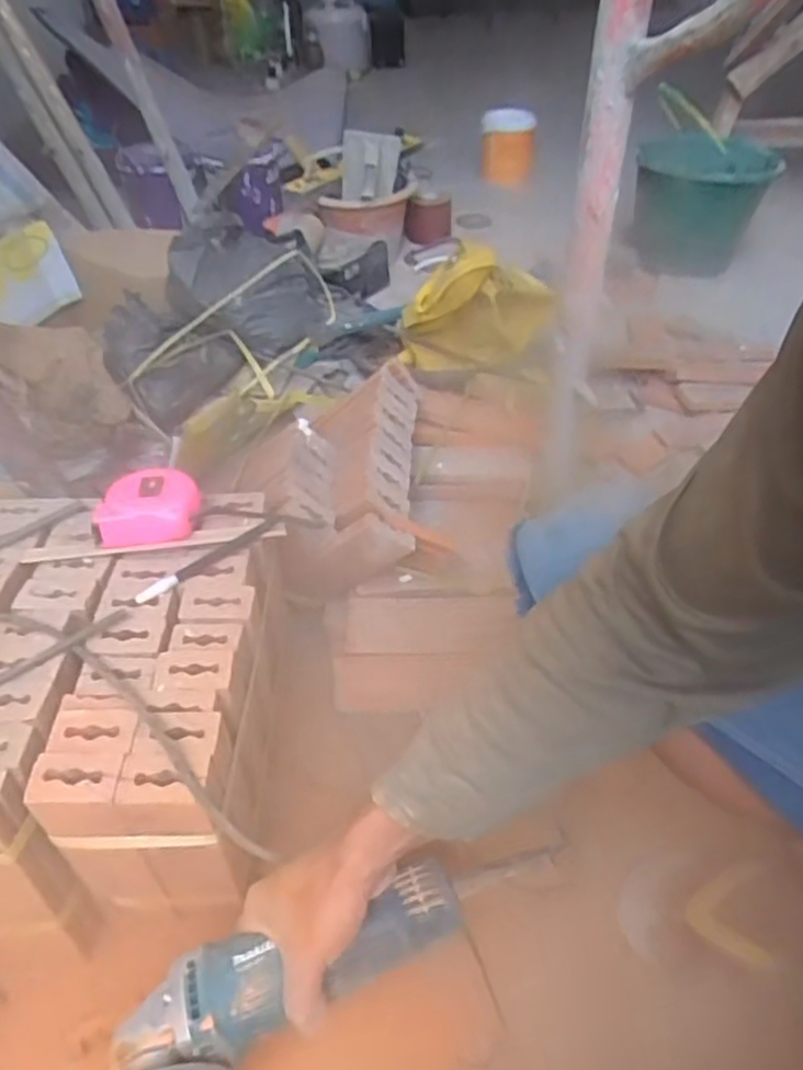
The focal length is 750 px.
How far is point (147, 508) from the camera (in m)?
0.700
